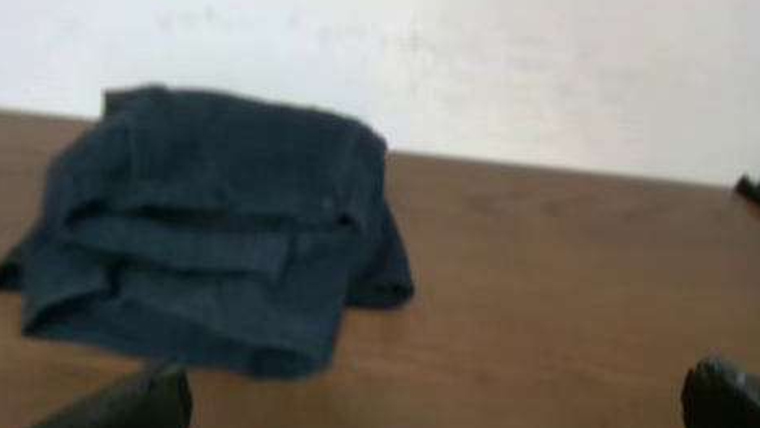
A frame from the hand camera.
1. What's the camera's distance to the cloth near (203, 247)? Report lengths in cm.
39.9
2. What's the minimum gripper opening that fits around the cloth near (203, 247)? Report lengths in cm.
28.4
